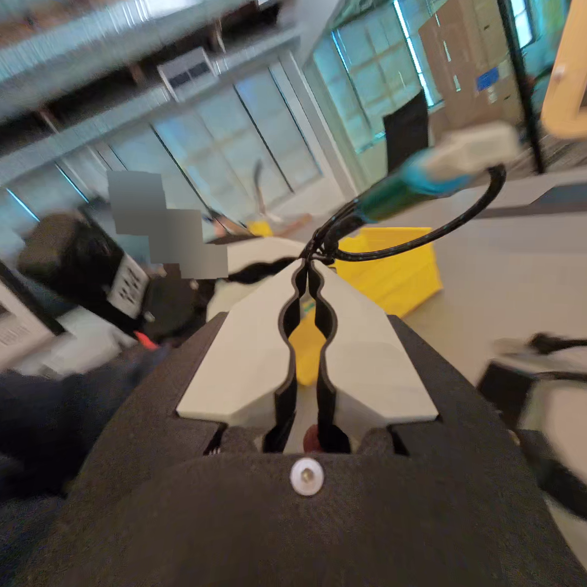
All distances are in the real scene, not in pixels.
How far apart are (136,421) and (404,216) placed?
902 millimetres

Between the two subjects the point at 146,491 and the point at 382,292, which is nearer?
the point at 146,491

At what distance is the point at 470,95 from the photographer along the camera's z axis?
295.0 cm

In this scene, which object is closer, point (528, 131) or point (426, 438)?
point (426, 438)

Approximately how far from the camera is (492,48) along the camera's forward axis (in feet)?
8.860

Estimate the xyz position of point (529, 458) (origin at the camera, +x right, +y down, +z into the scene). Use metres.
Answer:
(0.148, 0.102, 0.165)

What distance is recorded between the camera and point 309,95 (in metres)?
4.627

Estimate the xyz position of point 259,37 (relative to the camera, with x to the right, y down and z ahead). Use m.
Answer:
(-0.483, -3.794, 4.006)

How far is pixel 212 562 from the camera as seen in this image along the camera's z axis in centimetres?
4.1

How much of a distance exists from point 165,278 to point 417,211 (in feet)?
2.641

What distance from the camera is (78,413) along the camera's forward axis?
1.080 ft

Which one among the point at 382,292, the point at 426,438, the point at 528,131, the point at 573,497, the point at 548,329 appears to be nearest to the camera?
the point at 426,438

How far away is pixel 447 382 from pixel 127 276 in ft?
0.682

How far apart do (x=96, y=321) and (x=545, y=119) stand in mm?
5161

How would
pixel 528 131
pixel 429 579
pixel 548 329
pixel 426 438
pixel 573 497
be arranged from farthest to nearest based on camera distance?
1. pixel 528 131
2. pixel 548 329
3. pixel 573 497
4. pixel 426 438
5. pixel 429 579

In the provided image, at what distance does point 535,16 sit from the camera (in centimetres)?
343.9

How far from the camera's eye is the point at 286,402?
7.4cm

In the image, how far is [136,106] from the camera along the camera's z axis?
3.742 m

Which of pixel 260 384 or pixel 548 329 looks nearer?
pixel 260 384

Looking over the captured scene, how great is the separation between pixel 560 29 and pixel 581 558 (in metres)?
6.027

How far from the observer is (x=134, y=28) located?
8.218 ft

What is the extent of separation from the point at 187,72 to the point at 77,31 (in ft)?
5.467

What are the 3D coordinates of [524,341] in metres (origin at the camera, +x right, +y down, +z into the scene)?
(0.245, 0.050, 0.277)
